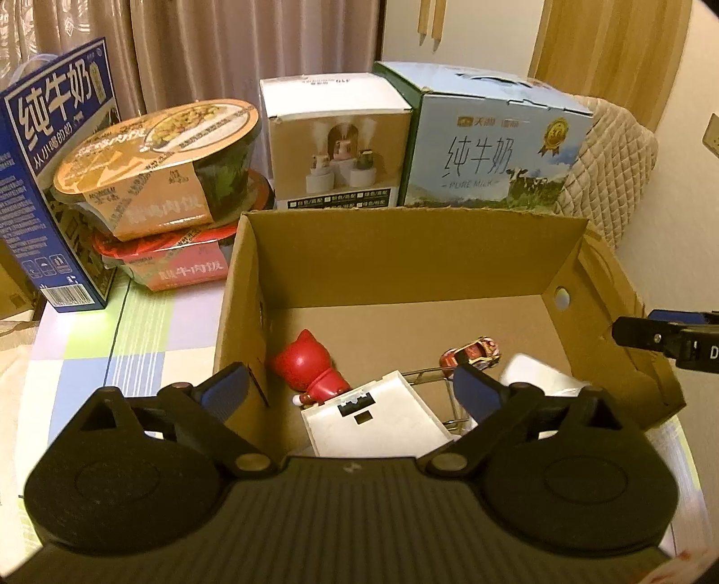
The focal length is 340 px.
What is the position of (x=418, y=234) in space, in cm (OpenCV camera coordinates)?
(5.7, -4.3, 27.7)

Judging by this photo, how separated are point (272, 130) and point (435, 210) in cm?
15.3

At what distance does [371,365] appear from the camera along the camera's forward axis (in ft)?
1.026

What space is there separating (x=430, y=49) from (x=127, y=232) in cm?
82.4

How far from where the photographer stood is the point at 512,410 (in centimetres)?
7.9

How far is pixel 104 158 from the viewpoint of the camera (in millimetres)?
220

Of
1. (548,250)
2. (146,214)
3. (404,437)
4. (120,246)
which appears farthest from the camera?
(548,250)

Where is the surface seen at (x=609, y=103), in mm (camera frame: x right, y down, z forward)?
(495, -347, 427)

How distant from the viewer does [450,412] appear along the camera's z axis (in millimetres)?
286

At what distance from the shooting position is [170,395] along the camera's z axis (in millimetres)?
86

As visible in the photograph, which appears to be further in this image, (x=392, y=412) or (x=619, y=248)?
(x=619, y=248)

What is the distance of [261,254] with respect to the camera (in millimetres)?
278

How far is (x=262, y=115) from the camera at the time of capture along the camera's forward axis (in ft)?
0.885

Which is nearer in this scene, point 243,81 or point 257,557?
point 257,557

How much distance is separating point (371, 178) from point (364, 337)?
0.160 metres

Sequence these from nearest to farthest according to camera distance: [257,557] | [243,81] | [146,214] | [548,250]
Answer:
1. [257,557]
2. [146,214]
3. [548,250]
4. [243,81]

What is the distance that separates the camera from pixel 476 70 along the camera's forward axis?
344mm

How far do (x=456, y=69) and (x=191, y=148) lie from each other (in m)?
0.318

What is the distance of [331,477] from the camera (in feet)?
0.182

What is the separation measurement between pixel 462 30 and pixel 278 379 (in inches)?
29.82

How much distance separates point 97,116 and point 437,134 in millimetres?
403

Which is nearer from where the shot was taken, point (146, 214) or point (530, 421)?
point (530, 421)

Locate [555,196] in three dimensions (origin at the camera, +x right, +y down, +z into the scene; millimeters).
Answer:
(307, -132, 426)
